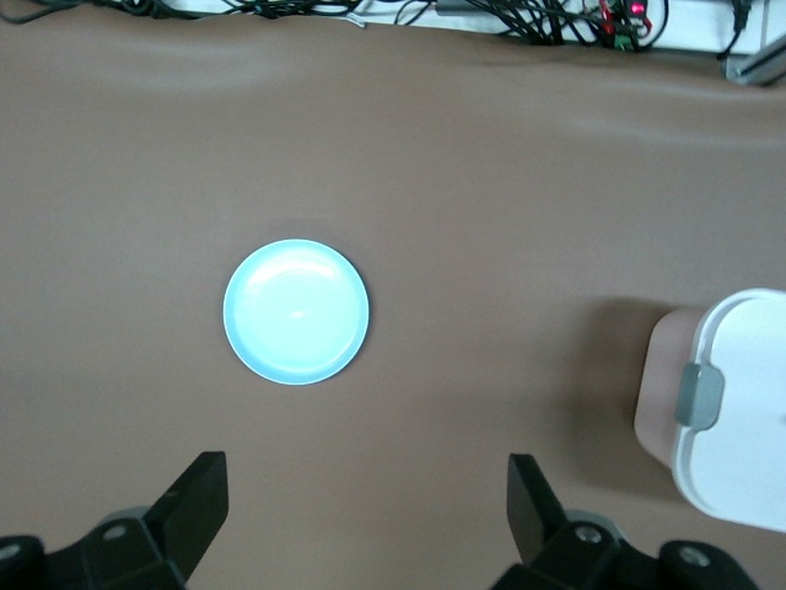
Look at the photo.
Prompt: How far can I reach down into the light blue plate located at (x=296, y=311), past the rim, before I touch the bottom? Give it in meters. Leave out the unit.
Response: 0.012

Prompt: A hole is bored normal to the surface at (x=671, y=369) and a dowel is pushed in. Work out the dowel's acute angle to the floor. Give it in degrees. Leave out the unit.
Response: 11

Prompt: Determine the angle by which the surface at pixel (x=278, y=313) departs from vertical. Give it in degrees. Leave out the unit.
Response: 89

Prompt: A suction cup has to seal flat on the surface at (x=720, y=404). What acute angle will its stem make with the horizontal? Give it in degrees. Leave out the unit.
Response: 84

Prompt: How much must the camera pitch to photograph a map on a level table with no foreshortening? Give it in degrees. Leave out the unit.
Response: 0

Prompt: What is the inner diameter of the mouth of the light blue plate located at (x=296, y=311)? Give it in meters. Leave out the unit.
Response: 0.172

